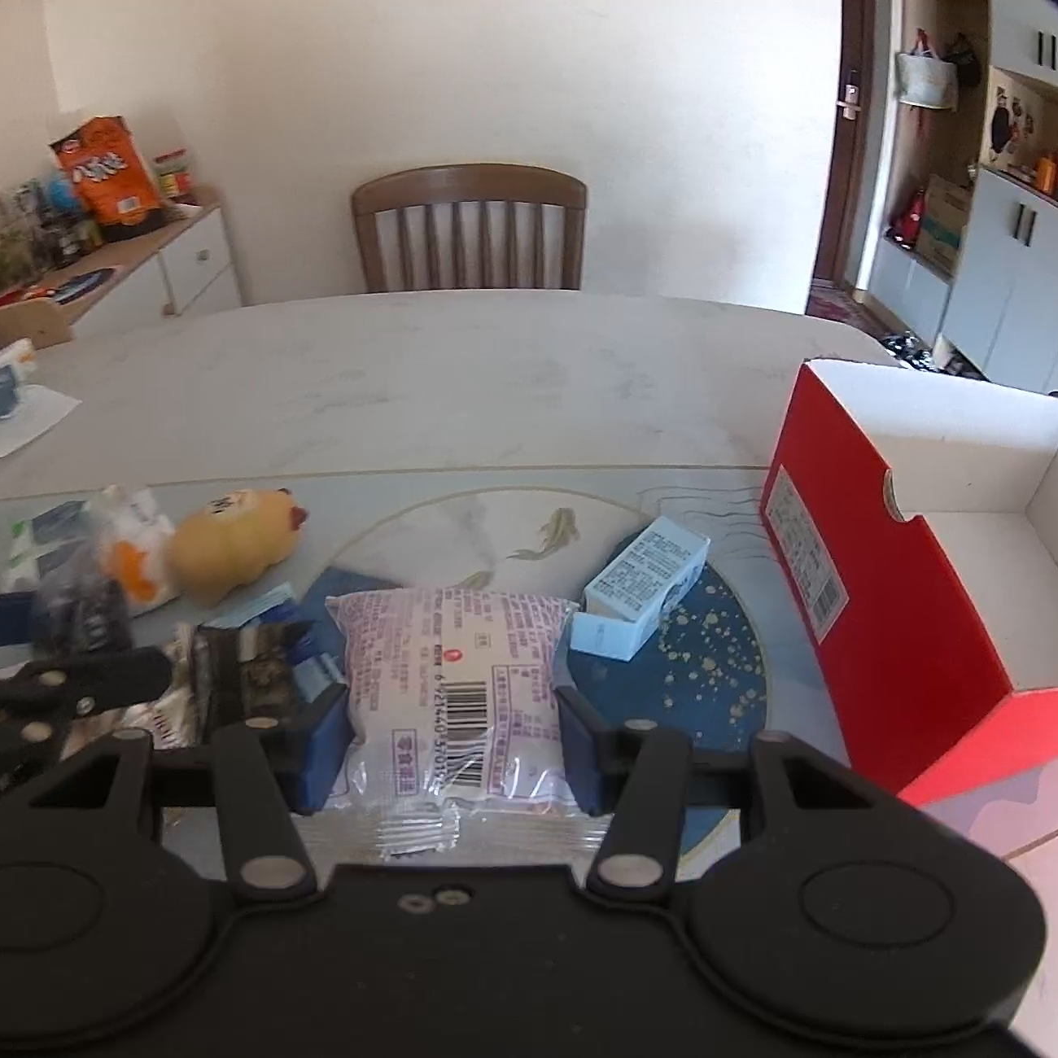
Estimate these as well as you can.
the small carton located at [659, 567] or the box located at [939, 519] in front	the small carton
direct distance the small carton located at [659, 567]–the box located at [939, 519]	255 millimeters
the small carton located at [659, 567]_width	35 millimeters
